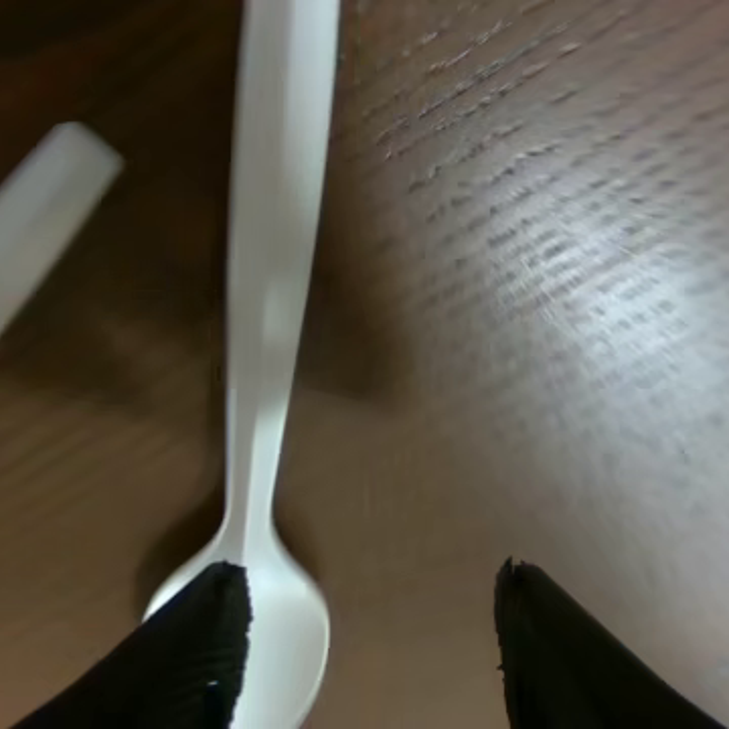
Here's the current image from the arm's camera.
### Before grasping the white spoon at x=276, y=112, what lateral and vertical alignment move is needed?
left: 1.0 cm; up: 6.4 cm

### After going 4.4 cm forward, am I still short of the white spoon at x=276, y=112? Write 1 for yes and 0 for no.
0

